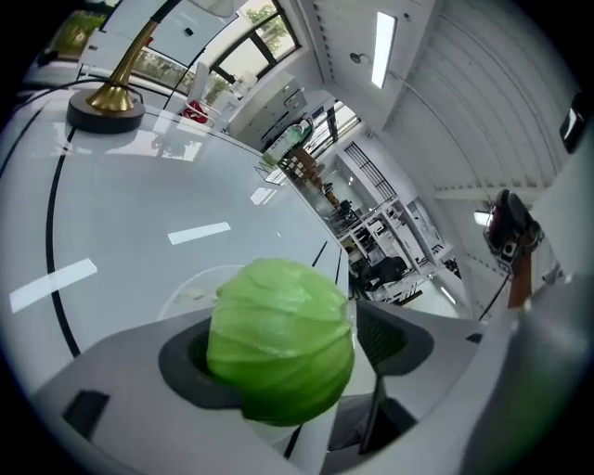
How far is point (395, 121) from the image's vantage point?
192.2cm

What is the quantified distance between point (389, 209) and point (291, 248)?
2.955 meters

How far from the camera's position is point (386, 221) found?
253.8 centimetres

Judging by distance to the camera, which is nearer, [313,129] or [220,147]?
[220,147]

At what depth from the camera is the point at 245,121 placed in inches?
79.22

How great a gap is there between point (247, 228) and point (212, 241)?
6.8 cm

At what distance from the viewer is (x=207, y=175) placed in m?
0.202

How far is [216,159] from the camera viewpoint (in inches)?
9.87

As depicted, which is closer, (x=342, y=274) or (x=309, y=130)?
(x=342, y=274)

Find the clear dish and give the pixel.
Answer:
(187, 286)

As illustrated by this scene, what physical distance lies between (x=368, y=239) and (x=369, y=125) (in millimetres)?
2666

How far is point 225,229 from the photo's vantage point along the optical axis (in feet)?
0.573

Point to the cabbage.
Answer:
[279,338]

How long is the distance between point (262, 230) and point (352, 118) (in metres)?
6.792

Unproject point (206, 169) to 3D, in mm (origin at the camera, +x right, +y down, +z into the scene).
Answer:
(-163, -122, 208)

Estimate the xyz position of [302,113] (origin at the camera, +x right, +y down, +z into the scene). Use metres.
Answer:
(0.072, -2.816, 2.565)

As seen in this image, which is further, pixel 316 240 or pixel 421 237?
pixel 421 237

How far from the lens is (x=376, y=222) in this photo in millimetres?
2600

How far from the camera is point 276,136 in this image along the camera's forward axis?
109.41 inches
